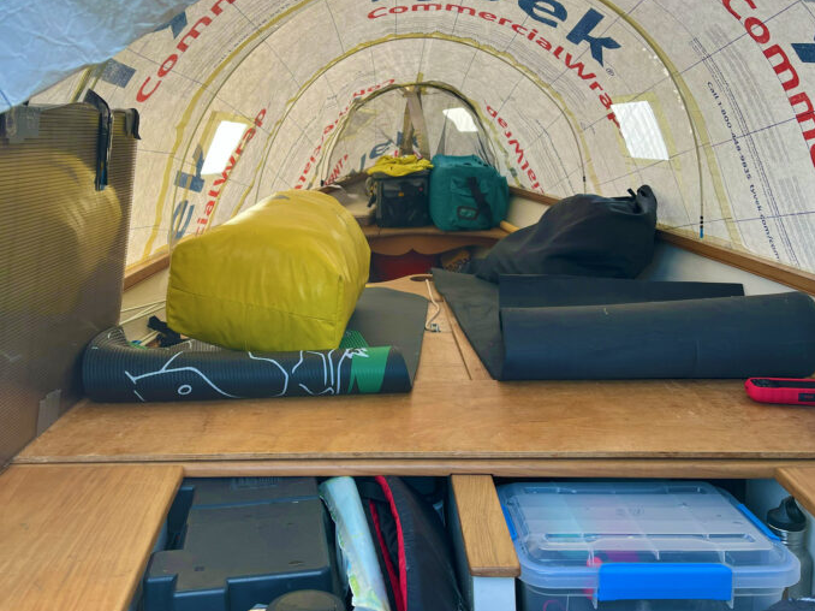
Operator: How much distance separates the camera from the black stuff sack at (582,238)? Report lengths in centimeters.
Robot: 283.1 centimeters
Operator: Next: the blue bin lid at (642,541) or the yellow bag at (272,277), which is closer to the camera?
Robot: the blue bin lid
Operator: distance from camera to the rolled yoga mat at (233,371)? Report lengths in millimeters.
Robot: 1855 millimeters
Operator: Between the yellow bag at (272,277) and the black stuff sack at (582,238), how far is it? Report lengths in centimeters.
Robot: 115.7 centimeters
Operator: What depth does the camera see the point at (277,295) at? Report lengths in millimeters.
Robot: 1978 millimeters
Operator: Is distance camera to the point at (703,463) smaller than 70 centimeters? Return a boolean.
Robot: false
